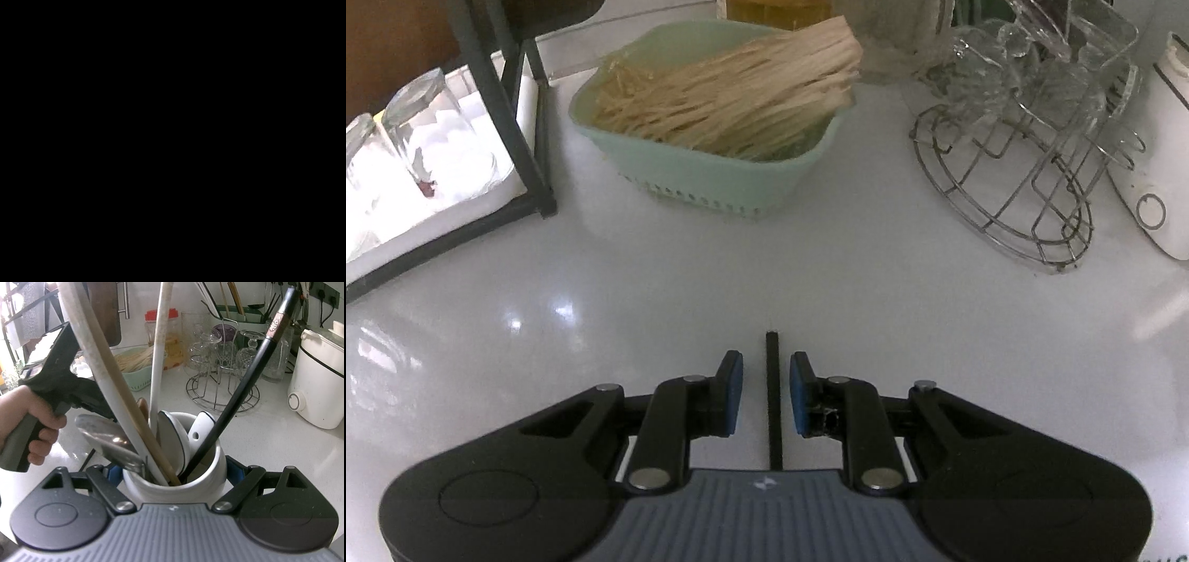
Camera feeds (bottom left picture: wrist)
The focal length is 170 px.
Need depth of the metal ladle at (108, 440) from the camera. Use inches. 3.1 inches.
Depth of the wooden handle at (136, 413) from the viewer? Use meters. 0.074 meters.
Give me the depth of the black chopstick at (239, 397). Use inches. 3.3 inches.
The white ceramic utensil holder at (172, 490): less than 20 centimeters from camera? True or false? True.
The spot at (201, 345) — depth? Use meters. 0.319 meters.
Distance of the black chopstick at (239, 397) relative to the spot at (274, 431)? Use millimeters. 244 millimeters.
